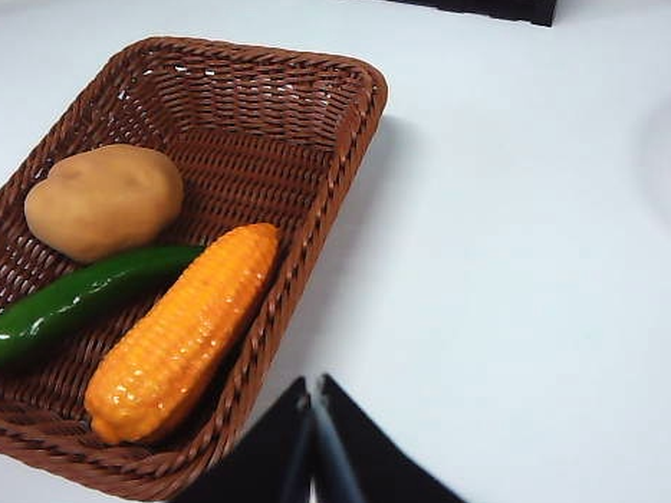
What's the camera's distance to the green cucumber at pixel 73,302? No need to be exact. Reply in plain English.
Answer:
34 cm, roughly.
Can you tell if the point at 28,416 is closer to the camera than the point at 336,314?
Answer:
Yes.
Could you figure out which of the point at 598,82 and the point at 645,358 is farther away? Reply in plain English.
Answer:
I think the point at 598,82.
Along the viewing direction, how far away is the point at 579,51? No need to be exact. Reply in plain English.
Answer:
The depth is 53 cm.
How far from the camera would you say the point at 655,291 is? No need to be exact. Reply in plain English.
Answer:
Roughly 38 cm.
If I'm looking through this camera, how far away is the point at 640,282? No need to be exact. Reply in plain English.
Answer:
Maybe 38 cm.
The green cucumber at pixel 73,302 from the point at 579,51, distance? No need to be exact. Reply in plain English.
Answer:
43 cm or so.
